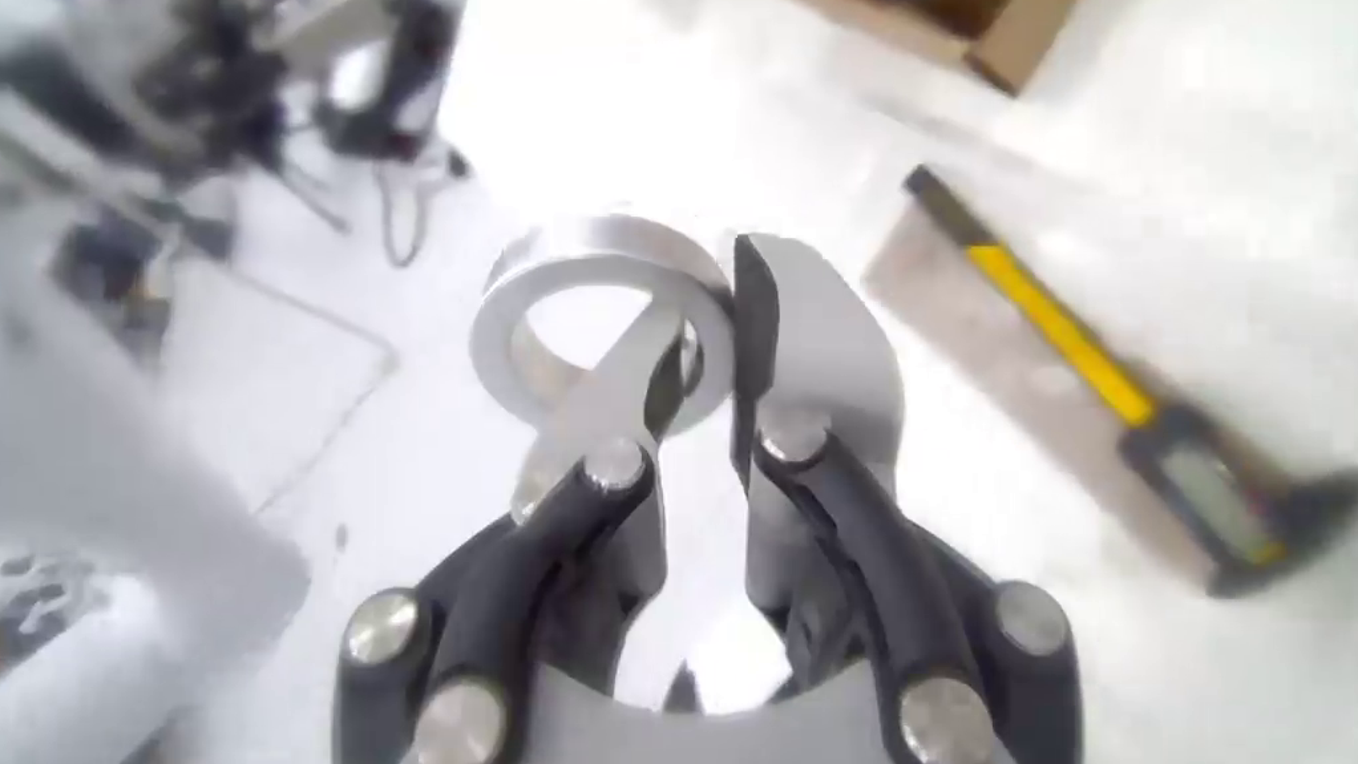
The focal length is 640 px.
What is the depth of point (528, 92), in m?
0.650
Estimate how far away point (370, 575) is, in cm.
252.5
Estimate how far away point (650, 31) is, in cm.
51.7
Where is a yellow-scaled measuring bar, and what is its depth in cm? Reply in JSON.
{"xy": [1076, 344], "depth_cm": 28.3}
